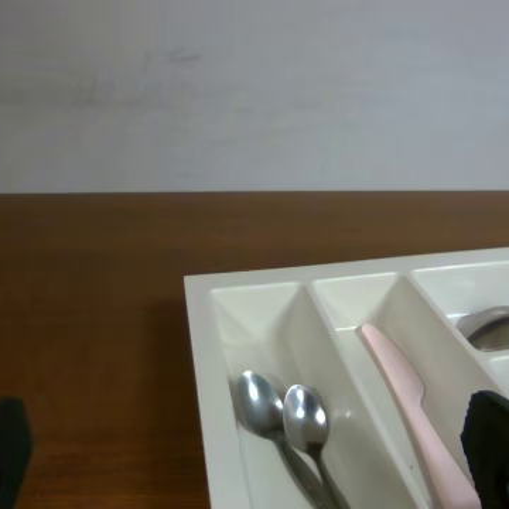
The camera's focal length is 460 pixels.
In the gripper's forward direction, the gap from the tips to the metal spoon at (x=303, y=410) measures 5.5 in.
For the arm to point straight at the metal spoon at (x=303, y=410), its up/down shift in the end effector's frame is 5.4 in down.
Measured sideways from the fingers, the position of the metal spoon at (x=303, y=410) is 1.3 in to the right.
